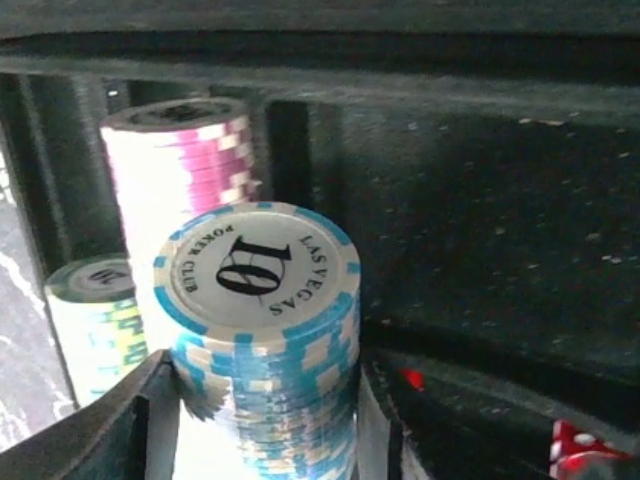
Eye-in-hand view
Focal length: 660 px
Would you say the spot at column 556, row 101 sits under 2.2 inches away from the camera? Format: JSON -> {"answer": false}
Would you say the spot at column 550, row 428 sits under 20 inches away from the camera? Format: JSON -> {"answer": true}
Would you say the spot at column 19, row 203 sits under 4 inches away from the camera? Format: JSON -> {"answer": false}
